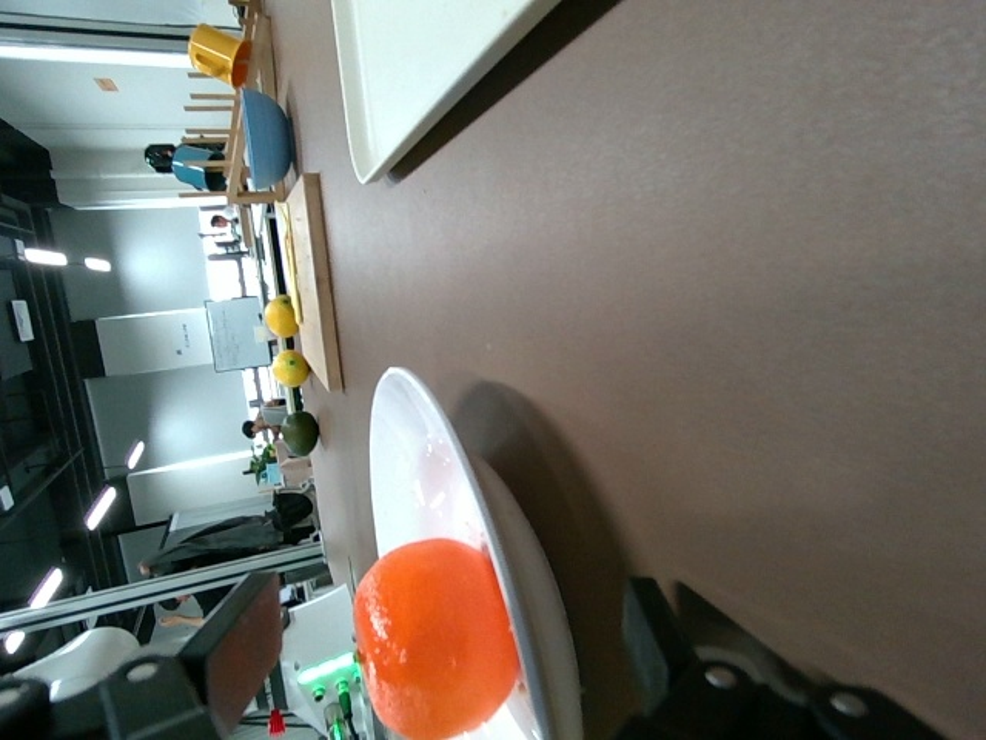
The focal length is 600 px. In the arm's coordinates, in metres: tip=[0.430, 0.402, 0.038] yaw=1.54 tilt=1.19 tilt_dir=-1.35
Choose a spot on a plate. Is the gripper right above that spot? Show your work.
Plate: pixel (530, 618)
Going straight down, the gripper lands at: (542, 565)
Gap right in the image ≈ 0.019 m, ignoring height (the point only appears left of the landing spot because of the viewpoint)
Gap up in the image ≈ 0.002 m
Image right, in the arm's axes = (cos(yaw), sin(yaw)) = (cos(1.54), sin(1.54)) = (0.031, 1.000)
Image up, in the arm's axes = (-sin(yaw), cos(yaw)) = (-1.000, 0.031)
Move = gap right × image right + gap up × image up = 0.019 × (0.031, 1.000) + 0.002 × (-1.000, 0.031) = (-0.001, 0.019) m
Target = tip + move = (0.430, 0.402) + (-0.001, 0.019) = (0.429, 0.421) m
Length of the move = √((-0.001)² + 0.019²) = 0.019 m
Lined up (within 0.02 m)? 0.019 < 0.02, so yes
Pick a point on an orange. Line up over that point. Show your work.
Orange: pixel (436, 634)
Going straight down, the gripper lands at: (542, 565)
Gap right in the image ≈ -0.031 m
Gap up in the image ≈ -0.042 m
Image right, in the arm's axes = (cos(yaw), sin(yaw)) = (cos(1.54), sin(1.54)) = (0.031, 1.000)
Image up, in the arm's axes = (-sin(yaw), cos(yaw)) = (-1.000, 0.031)
Move = gap right × image right + gap up × image up = -0.031 × (0.031, 1.000) + (-0.042) × (-1.000, 0.031) = (0.041, -0.032) m
Target = tip + move = (0.430, 0.402) + (0.041, -0.032) = (0.471, 0.370) m
Length of the move = √(0.041² + (-0.032)²) = 0.052 m
Already lined up (within 0.02 m)? 0.052 ≥ 0.02, so no
